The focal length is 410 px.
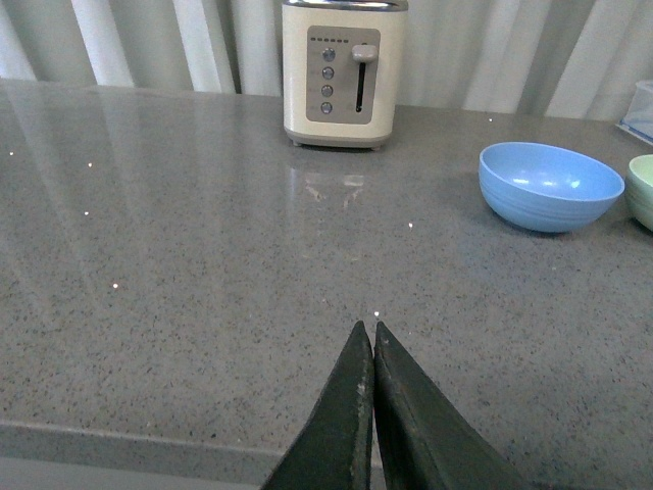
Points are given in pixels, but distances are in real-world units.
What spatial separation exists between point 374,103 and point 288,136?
0.15 meters

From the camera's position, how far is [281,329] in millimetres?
283

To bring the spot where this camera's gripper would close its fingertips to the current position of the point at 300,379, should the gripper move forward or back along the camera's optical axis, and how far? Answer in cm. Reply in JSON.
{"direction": "forward", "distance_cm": 14.9}

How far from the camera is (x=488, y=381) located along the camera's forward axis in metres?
0.26

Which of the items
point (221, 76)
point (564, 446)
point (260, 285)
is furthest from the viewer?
point (221, 76)

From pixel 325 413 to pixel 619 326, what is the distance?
322 mm

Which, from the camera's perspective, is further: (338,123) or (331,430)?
(338,123)

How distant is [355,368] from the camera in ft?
0.26

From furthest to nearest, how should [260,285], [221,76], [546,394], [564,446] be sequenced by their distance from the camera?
[221,76], [260,285], [546,394], [564,446]

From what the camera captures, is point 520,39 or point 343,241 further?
point 520,39

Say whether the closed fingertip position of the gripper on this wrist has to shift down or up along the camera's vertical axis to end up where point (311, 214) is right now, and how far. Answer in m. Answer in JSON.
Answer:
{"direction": "up", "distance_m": 0.058}

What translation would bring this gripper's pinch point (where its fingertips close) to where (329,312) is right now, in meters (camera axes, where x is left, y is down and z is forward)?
(0.007, 0.024, 0.197)

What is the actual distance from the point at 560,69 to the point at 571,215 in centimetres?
50.2

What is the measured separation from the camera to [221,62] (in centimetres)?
73.4

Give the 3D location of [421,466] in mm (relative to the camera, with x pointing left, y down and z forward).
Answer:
(-15, 33, 63)

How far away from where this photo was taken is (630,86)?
0.71 m

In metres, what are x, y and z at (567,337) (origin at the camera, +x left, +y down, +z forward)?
(-0.174, 0.062, 0.291)

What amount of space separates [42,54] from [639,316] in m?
0.99

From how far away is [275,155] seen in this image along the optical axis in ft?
1.77

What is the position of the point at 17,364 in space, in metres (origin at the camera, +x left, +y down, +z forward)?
(0.191, 0.070, 0.250)

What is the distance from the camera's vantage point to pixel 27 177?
17.96 inches

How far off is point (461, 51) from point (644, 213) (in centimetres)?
45.0

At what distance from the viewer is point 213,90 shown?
0.76 meters

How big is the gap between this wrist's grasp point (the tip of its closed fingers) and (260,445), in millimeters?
147

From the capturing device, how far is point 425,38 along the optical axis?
68.6 centimetres

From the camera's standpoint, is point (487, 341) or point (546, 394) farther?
point (487, 341)

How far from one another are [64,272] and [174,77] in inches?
22.35
